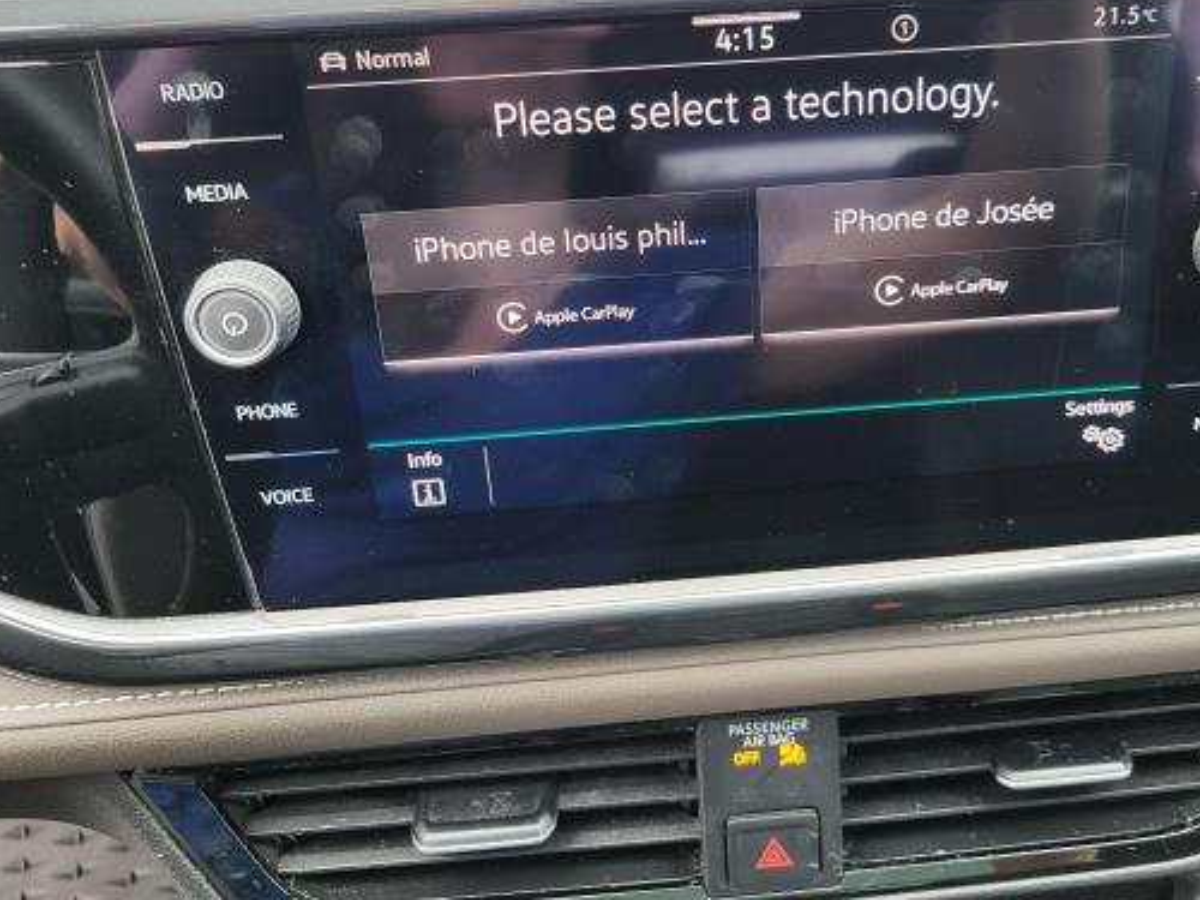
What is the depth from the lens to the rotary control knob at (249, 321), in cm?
23.5
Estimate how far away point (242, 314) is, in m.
0.229
